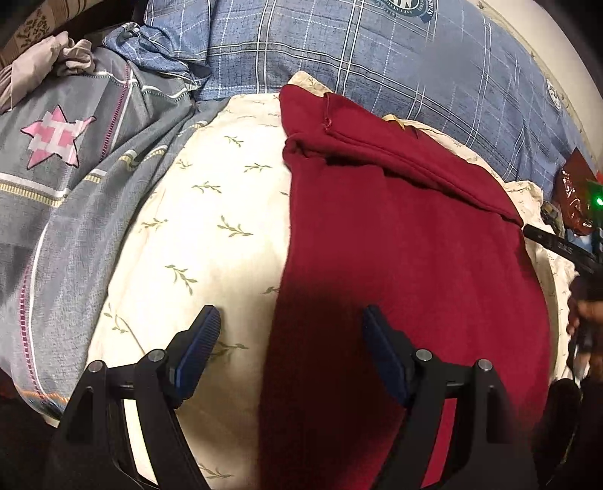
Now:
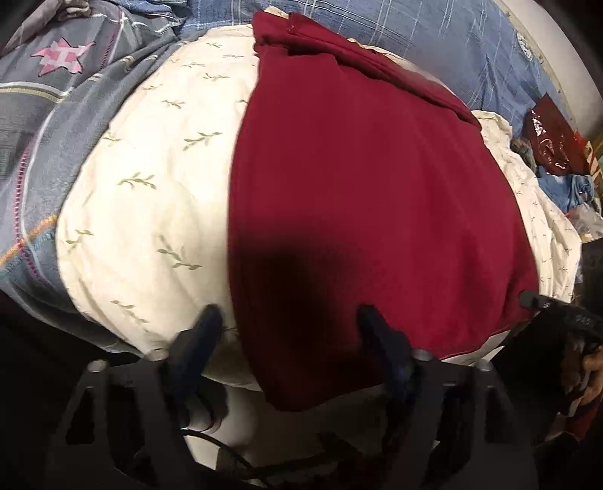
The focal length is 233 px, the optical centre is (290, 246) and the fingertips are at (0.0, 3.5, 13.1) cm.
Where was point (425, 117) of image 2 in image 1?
[469, 230]
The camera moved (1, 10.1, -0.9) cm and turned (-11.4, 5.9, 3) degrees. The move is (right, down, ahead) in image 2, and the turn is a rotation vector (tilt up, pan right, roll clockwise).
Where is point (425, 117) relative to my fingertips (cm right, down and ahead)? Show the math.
Match in image 1: (469, 230)
Lens distortion: too large to triangulate
Depth ≈ 20.5 cm
Right of the camera ≈ 15.6 cm
Down from the camera ≈ -14.9 cm
Offset = (right, down, depth) − fingertips = (15.6, -14.9, 20.5) − (0.0, 3.5, 13.1) = (15.6, -18.4, 7.4) cm
Is that point where the fingertips would close? no
